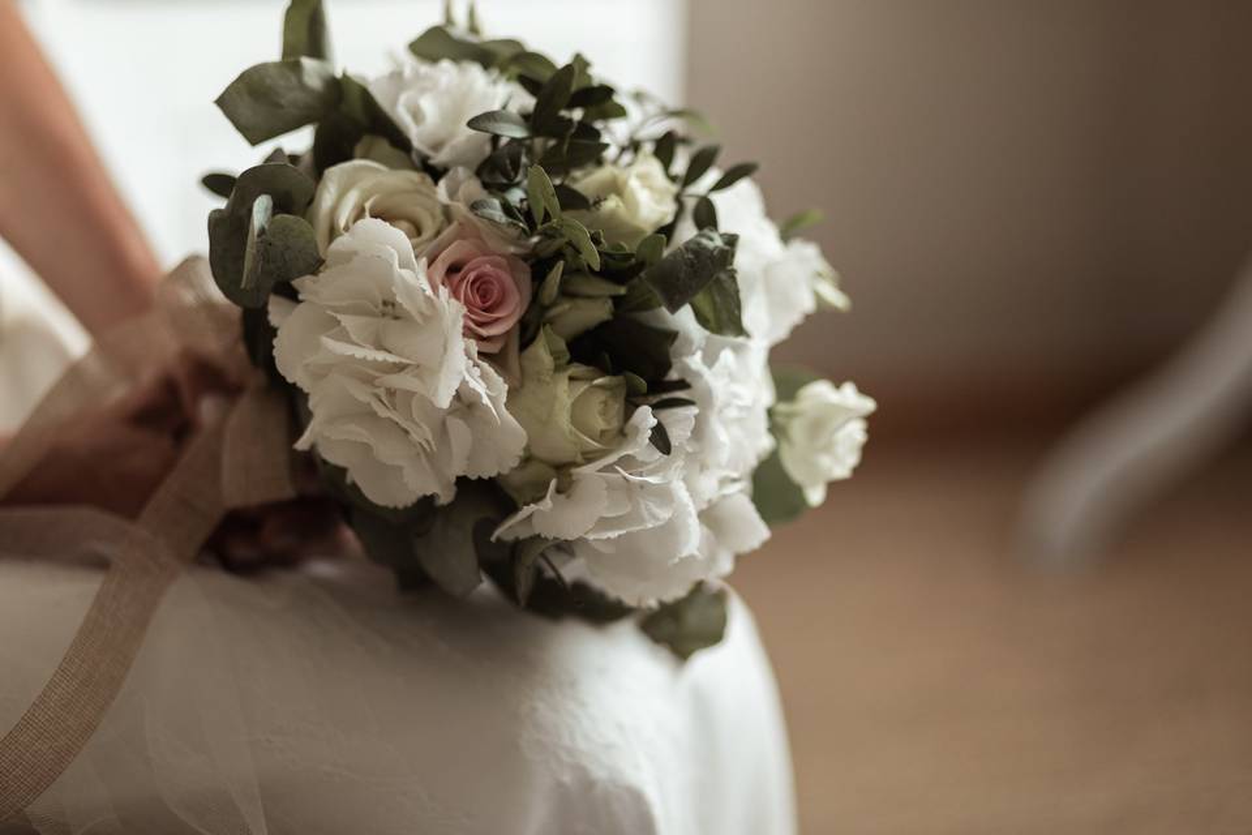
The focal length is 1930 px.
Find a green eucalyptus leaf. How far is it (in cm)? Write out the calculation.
Position in the image: (252, 234)
Opposite edges: (235, 303), (284, 163)
Size in the image = sqrt((284 - 235)**2 + (303 - 163)**2) = 148 px
Real size ~ 5.8 cm
Distance = focal length * real size / size in the image = 1930 * 5.8 / 148 = 75.6 cm
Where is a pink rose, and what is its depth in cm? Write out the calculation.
Position in the image: (484, 288)
Opposite edges: (454, 240), (510, 330)
Size in the image = sqrt((510 - 454)**2 + (330 - 240)**2) = 106 px
Real size ~ 4.1 cm
Distance = focal length * real size / size in the image = 1930 * 4.1 / 106 = 74.7 cm
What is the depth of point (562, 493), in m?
0.758
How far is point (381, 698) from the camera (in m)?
0.796
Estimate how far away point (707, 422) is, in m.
0.769
